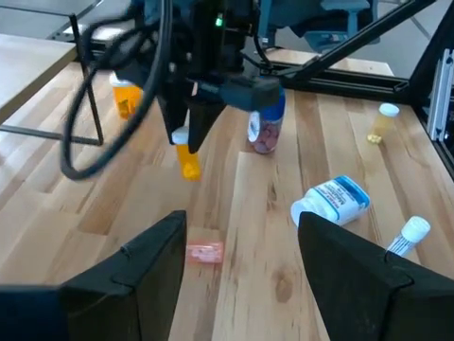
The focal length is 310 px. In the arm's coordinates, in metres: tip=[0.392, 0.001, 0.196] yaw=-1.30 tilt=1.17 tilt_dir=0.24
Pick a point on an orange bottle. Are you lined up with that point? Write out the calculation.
Orange bottle: at (188, 161)
Where the gripper would land, going straight down: below the image
Offset right in the image ≈ -0.039 m
Offset up in the image ≈ 0.207 m
Image right, in the arm's axes = (cos(yaw), sin(yaw)) = (cos(-1.30), sin(-1.30)) = (0.267, -0.964)
Image up, in the arm's axes = (-sin(yaw), cos(yaw)) = (0.964, 0.267)
Move = offset right * image right + offset up * image up = -0.039 * (0.267, -0.964) + 0.207 * (0.964, 0.267) = (0.189, 0.093) m
Target = tip + move = (0.392, 0.001) + (0.189, 0.093) = (0.581, 0.094) m
Distance to move = sqrt(0.189^2 + 0.093^2) = 0.211 m
Lined up (within 0.02 m)? 0.211 >= 0.02, so no
